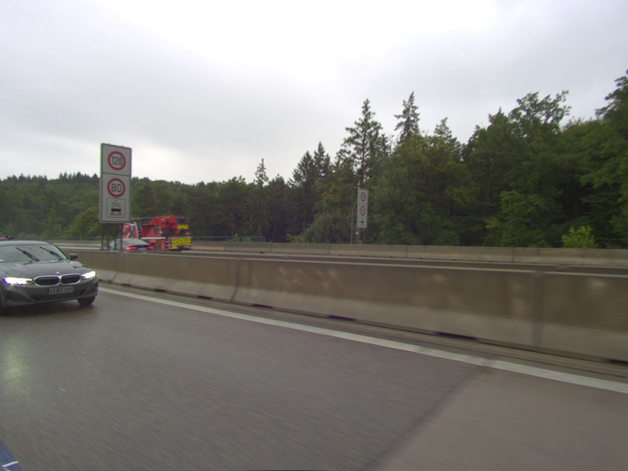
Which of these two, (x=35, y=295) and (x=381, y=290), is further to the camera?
(x=35, y=295)

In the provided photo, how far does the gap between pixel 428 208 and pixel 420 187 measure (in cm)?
330

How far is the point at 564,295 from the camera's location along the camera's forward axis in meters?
5.22

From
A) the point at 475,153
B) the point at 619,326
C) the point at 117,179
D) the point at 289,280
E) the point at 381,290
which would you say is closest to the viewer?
the point at 619,326

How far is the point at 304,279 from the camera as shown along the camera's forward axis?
7816 millimetres

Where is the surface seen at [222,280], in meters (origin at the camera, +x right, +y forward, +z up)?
(-2.20, 9.30, -1.05)

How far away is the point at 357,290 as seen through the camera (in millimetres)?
7015

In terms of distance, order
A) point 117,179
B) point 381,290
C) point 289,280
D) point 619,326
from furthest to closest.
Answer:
point 117,179
point 289,280
point 381,290
point 619,326

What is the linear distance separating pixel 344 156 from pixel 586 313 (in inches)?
2212

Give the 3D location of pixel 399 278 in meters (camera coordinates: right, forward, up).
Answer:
(1.41, 6.58, -0.68)

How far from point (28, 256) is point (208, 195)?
6518cm

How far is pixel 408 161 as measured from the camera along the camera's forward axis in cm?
5288

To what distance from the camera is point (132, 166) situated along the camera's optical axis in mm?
14968

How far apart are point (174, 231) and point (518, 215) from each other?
4078cm

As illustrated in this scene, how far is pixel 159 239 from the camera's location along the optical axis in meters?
33.8

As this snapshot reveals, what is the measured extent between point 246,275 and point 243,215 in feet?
203

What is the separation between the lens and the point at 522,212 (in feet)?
168

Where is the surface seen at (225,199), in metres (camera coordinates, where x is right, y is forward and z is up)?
(-15.97, 69.11, 6.22)

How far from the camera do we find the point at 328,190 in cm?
6998

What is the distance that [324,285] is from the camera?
7.43 meters

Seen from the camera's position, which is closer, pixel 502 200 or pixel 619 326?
pixel 619 326

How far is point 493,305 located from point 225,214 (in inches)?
2640
